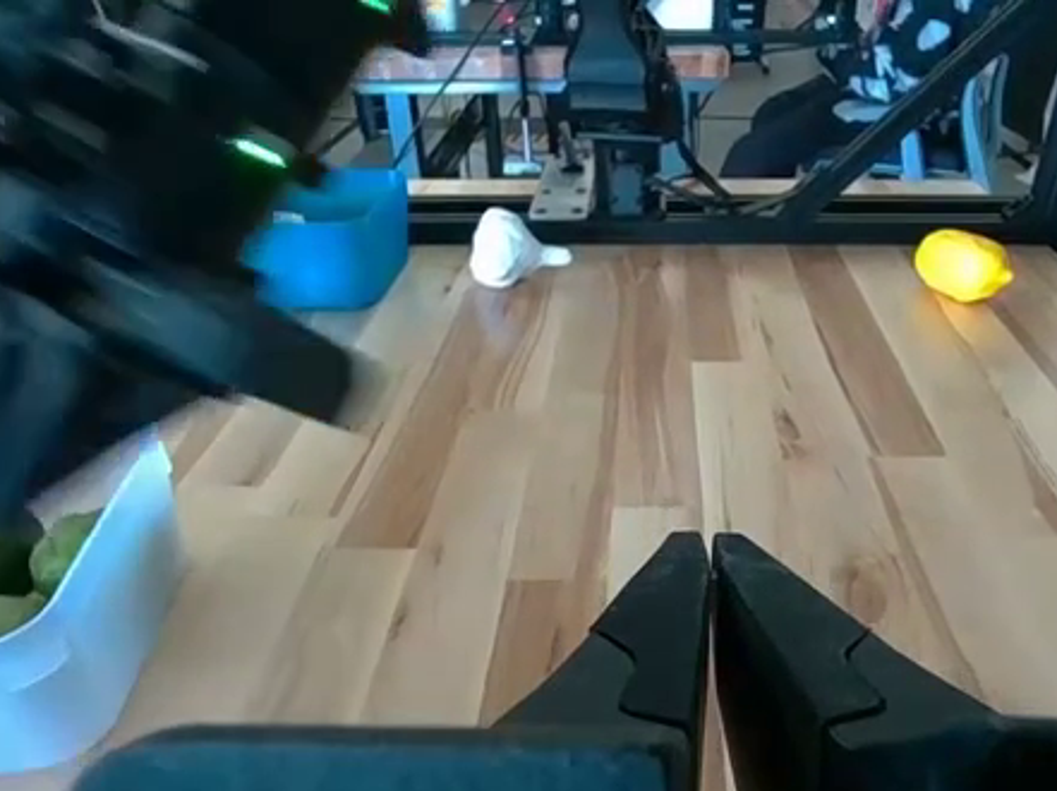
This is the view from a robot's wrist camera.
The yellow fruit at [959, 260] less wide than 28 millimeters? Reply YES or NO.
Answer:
NO
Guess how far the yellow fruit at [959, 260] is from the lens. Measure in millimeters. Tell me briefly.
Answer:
535 millimeters.
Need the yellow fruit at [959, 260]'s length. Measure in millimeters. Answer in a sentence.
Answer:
I make the yellow fruit at [959, 260] about 68 millimeters.
